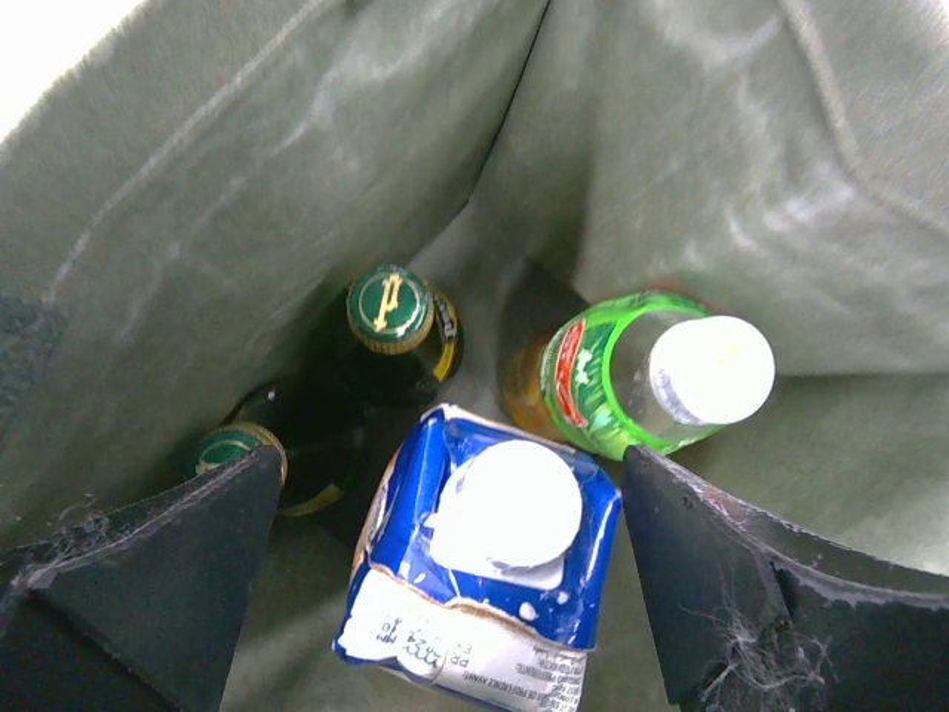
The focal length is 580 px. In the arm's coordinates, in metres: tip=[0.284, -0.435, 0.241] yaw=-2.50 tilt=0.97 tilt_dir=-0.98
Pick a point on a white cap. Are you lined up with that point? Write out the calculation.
White cap: at (713, 362)
Spot straight below the gripper: (450, 458)
Gap right in the image ≈ 0.071 m
Gap up in the image ≈ 0.025 m
Image right, in the arm's axes = (cos(yaw), sin(yaw)) = (cos(-2.50), sin(-2.50)) = (-0.801, -0.598)
Image up, in the arm's axes = (-sin(yaw), cos(yaw)) = (0.598, -0.801)
Move = gap right · image right + gap up · image up = 0.071 · (-0.801, -0.598) + 0.025 · (0.598, -0.801) = (-0.042, -0.062) m
Goal = tip + move = (0.284, -0.435) + (-0.042, -0.062) = (0.242, -0.497) m
Distance to move = √((-0.042)² + (-0.062)²) = 0.075 m
Lined up (within 0.02 m)? 0.075 ≥ 0.02, so no
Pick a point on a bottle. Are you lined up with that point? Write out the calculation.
Bottle: at (644, 370)
Spot straight below the gripper: (450, 458)
Gap right in the image ≈ 0.059 m
Gap up in the image ≈ 0.026 m
Image right, in the arm's axes = (cos(yaw), sin(yaw)) = (cos(-2.50), sin(-2.50)) = (-0.801, -0.598)
Image up, in the arm's axes = (-sin(yaw), cos(yaw)) = (0.598, -0.801)
Move = gap right · image right + gap up · image up = 0.059 · (-0.801, -0.598) + 0.026 · (0.598, -0.801) = (-0.032, -0.056) m
Goal = tip + move = (0.284, -0.435) + (-0.032, -0.056) = (0.252, -0.491) m
Distance to move = √((-0.032)² + (-0.056)²) = 0.064 m
Lined up (within 0.02 m)? 0.064 ≥ 0.02, so no
